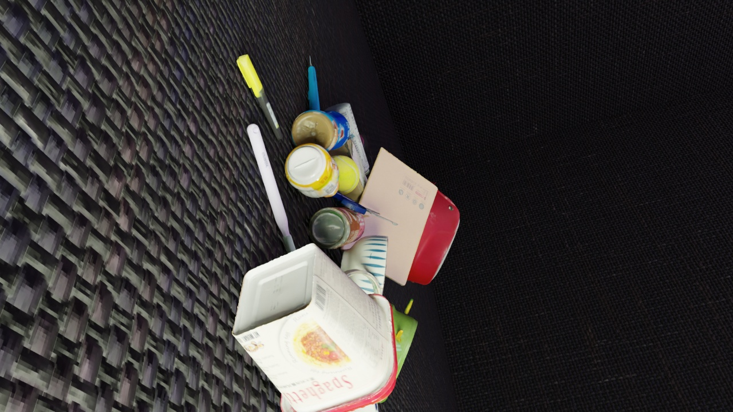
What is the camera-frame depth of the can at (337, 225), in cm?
77.4
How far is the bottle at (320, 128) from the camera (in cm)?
84.2
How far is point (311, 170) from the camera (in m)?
0.68
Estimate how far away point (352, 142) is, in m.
1.01
